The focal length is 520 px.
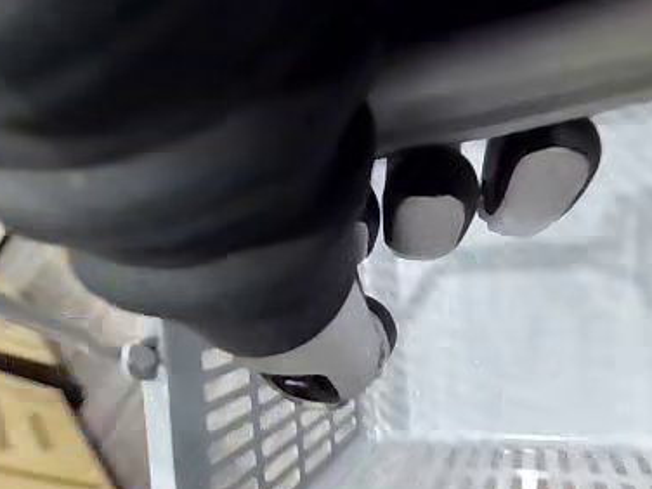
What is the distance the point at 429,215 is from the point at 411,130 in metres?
0.031

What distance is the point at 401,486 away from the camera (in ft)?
0.956

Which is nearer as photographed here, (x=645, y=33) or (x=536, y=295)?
(x=645, y=33)

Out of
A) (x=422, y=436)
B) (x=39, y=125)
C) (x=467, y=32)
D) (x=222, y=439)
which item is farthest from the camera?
(x=422, y=436)

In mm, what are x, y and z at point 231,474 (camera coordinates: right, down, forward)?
(-46, 112, 251)

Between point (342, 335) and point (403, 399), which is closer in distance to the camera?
point (342, 335)

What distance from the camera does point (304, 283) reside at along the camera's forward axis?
6.6 centimetres

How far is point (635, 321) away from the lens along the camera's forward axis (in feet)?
0.995

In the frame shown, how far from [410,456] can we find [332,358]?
0.268 m

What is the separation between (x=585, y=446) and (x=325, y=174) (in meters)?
0.321

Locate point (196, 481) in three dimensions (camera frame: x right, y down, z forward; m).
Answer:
(-0.058, 0.106, 0.232)

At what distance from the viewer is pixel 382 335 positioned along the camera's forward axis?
4.26 inches

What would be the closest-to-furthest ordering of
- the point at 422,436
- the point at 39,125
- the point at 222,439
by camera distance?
the point at 39,125 < the point at 222,439 < the point at 422,436

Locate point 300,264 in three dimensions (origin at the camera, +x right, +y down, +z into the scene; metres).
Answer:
(-0.003, 0.002, 0.064)

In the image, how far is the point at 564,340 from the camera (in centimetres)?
31.8

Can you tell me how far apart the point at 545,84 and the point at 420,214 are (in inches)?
1.53

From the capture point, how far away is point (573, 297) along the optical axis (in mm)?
316

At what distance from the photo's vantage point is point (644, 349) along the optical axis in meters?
0.302

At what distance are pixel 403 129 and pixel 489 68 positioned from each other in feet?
0.044

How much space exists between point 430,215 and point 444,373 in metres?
0.266

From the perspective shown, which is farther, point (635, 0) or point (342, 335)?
point (342, 335)

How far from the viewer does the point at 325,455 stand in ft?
1.055

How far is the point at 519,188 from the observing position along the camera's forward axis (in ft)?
0.311
